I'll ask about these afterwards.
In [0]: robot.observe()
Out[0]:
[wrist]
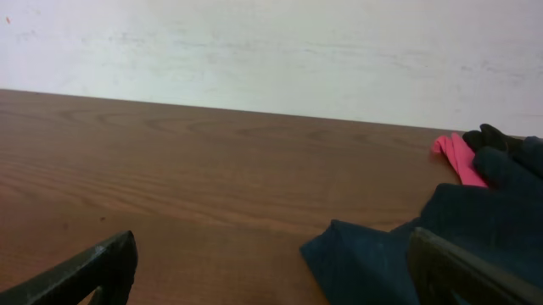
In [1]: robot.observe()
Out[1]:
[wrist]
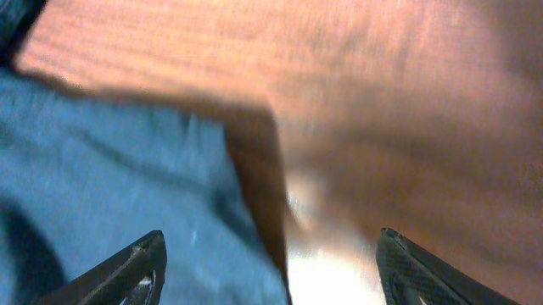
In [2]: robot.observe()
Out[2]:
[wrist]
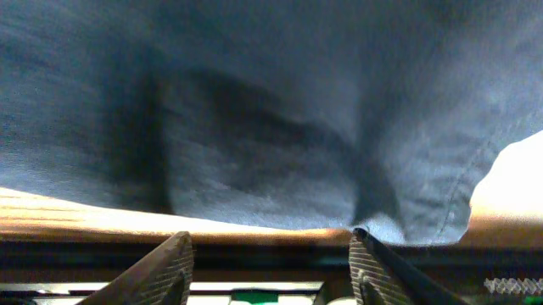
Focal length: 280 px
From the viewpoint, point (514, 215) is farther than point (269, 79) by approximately 0.054 metres.
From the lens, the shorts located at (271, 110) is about 0.081 metres away.
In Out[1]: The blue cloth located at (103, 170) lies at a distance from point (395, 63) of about 0.172 metres.
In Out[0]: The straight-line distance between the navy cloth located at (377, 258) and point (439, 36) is 0.438 metres.
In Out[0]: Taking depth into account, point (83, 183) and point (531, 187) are 0.581 metres apart.
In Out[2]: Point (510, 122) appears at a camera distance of 0.096 metres.
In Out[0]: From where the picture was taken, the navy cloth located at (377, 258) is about 0.265 metres away.
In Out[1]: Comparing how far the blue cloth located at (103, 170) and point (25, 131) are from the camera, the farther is point (25, 131).
